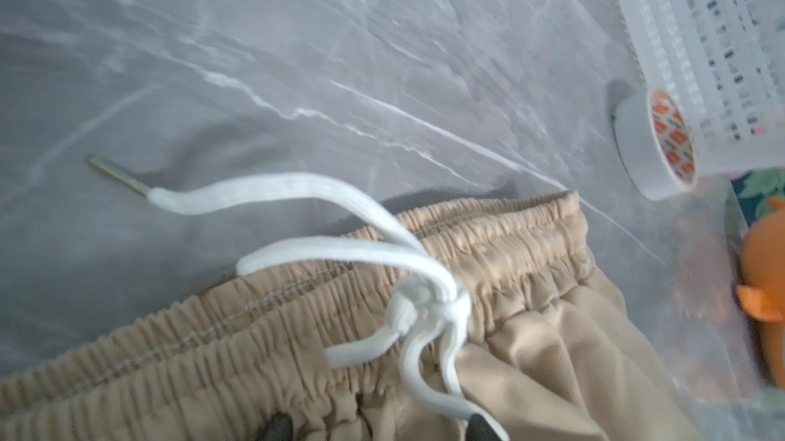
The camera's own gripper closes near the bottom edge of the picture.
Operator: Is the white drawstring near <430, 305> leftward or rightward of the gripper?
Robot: right
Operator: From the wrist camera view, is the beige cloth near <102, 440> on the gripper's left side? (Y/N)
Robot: Y
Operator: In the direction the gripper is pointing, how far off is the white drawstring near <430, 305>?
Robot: The white drawstring near <430, 305>: 2.4 centimetres.
